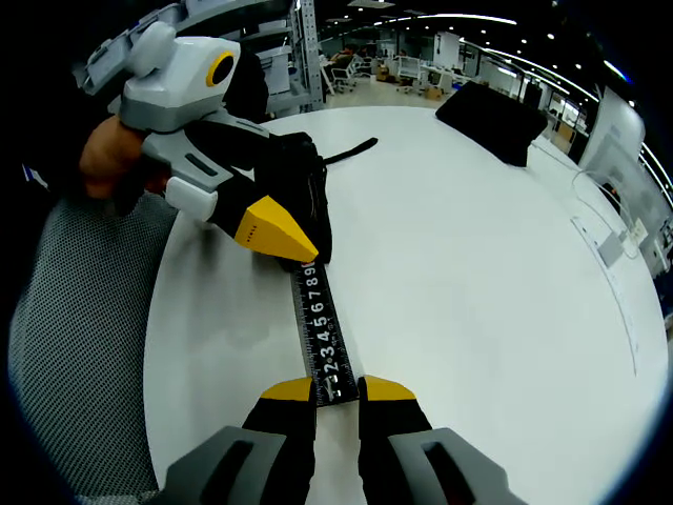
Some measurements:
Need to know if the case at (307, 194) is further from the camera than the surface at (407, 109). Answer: No
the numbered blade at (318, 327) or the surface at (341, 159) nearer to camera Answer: The numbered blade at (318, 327)
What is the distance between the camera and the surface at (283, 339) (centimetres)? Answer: 14 centimetres
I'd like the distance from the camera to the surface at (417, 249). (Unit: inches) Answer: 7 inches
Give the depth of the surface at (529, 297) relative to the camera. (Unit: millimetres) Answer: 139 millimetres
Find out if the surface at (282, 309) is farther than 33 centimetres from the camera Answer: No
